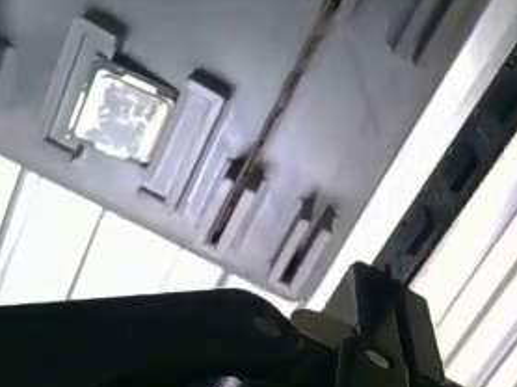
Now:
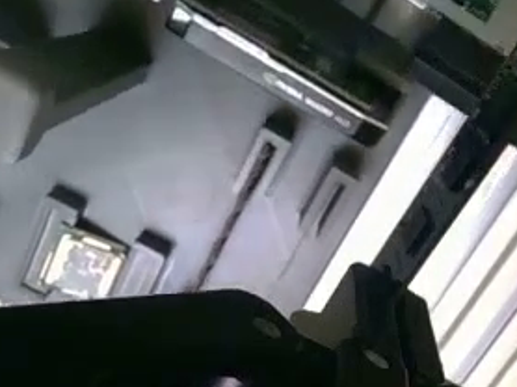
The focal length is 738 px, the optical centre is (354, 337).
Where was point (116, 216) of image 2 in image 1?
[163, 51]
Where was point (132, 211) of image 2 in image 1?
[184, 43]
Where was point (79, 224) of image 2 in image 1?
[117, 58]
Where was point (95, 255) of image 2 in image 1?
[138, 99]
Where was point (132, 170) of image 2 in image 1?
out of view
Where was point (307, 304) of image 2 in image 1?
[391, 169]
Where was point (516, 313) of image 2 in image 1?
out of view
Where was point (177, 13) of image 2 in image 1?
out of view
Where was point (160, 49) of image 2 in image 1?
out of view
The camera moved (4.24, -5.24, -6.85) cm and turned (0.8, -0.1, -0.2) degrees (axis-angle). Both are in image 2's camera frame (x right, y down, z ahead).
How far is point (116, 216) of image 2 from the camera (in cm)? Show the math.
In image 1: (163, 51)
Lens distortion: small
Corrected for the turn = (163, 51) rotated by (-0.8, 0.1, 0.2) degrees = (166, 62)
Shift in y = 62 − 216 = -154 px
Pixels from centre = 62 − 337 = -275 px
Depth = (focal length × move down − pixels from centre × move ahead) / shift = (738 × (-5.24) − (-275) × (-6.85)) / (-154) = (-3867.12 − 1883.75) / (-154) = -5750.87 / (-154) = 37.3 cm
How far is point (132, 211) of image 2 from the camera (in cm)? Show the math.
In image 1: (184, 43)
Lens distortion: small
Corrected for the turn = (184, 43) rotated by (-0.8, 0.1, 0.2) degrees = (187, 54)
Shift in y = 54 − 211 = -157 px
Pixels from centre = 54 − 337 = -283 px
Depth = (focal length × move down − pixels from centre × move ahead) / shift = (738 × (-5.24) − (-283) × (-6.85)) / (-157) = (-3867.12 − 1938.55) / (-157) = -5805.67 / (-157) = 37.0 cm
